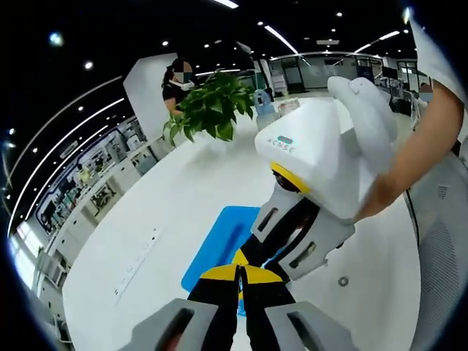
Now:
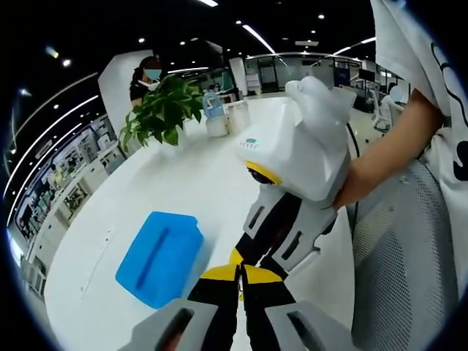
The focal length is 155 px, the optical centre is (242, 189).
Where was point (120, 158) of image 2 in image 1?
[150, 158]
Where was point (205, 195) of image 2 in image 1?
hidden
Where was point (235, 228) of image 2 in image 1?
hidden
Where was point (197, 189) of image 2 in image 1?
[264, 183]
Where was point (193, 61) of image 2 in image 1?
[218, 64]
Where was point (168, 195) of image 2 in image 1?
[230, 190]
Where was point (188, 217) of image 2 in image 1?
hidden
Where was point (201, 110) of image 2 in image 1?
[252, 107]
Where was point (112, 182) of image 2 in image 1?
[151, 179]
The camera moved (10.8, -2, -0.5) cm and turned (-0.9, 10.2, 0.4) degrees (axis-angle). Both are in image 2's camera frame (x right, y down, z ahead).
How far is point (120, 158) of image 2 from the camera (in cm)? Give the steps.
Match in image 1: (150, 158)
Lens distortion: too large to triangulate
Depth by eye ≈ 267.5 cm
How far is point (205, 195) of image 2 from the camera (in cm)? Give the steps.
Match in image 1: hidden, so can't triangulate
Depth by eye ≈ 37.4 cm
